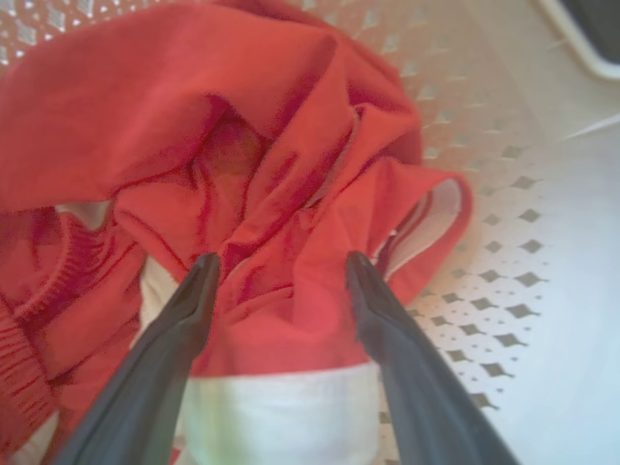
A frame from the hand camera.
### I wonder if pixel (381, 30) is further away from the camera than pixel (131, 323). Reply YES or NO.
YES

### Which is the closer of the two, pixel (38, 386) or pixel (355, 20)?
The nearer one is pixel (38, 386).

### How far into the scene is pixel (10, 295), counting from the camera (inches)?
Depth: 5.4 inches.

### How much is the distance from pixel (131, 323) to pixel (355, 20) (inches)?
They're about 10.5 inches apart.

